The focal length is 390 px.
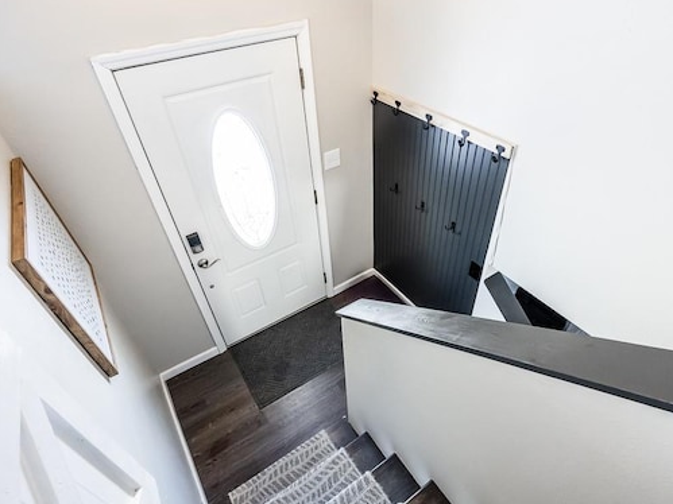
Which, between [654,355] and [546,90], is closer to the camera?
[654,355]

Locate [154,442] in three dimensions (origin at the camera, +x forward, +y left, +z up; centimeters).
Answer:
(161, 77, -81)

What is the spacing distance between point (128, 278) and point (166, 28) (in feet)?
4.30

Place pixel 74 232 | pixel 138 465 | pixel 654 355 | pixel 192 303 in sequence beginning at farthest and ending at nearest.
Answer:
pixel 192 303
pixel 74 232
pixel 138 465
pixel 654 355

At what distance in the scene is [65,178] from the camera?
1813 mm

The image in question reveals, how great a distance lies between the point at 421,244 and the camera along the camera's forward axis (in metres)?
2.72

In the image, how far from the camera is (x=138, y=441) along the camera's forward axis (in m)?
1.37

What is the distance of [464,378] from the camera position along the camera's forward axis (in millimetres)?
1056

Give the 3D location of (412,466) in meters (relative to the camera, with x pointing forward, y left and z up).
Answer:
(1.72, -0.34, -0.97)

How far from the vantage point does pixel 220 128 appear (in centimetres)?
216

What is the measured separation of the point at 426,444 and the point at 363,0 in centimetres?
228

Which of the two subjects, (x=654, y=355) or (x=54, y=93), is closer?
(x=654, y=355)

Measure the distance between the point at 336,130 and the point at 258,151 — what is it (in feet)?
1.79

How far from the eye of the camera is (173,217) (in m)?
2.21

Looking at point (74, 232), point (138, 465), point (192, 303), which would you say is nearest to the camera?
point (138, 465)

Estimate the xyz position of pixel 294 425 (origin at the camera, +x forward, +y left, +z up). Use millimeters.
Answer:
(2453, 267, -1113)

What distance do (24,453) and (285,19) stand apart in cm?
210

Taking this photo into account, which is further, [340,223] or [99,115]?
[340,223]

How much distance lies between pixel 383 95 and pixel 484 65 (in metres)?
0.77

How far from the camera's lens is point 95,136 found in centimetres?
181

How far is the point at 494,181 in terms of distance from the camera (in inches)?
77.9

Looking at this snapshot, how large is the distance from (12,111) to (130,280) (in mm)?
987

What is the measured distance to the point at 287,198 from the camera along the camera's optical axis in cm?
259
